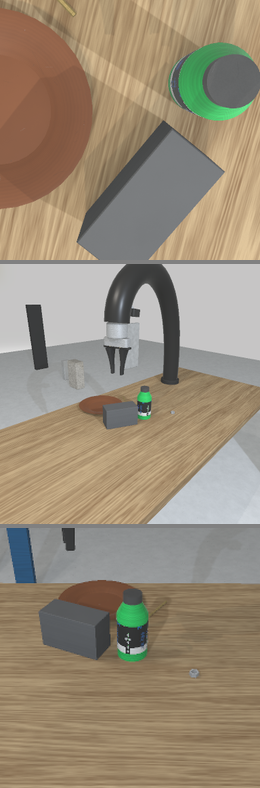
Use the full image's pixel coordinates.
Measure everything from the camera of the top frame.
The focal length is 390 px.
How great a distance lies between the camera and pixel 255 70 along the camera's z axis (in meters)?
0.219

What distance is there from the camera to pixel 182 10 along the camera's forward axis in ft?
1.062

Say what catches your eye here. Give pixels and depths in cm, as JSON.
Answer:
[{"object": "bottle", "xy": [215, 81], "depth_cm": 22.0}, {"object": "block", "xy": [147, 201], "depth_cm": 27.3}]

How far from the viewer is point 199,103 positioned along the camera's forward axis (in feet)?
0.805

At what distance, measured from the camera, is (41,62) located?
0.318 metres

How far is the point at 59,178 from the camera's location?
12.76 inches

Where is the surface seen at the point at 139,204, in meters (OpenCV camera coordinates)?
(0.007, 0.052, 0.274)

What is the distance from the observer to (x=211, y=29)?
1.068ft

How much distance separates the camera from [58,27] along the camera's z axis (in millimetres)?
324

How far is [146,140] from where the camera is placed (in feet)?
1.091
